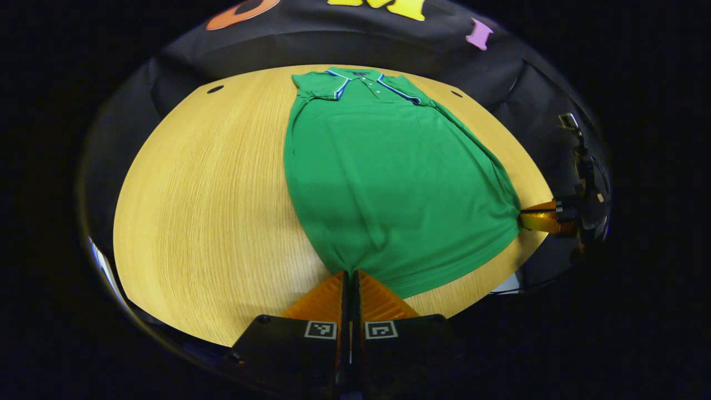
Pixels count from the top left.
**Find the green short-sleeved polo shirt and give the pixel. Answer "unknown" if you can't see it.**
(383, 178)

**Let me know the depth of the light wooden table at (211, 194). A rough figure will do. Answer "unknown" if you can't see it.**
about 6 in

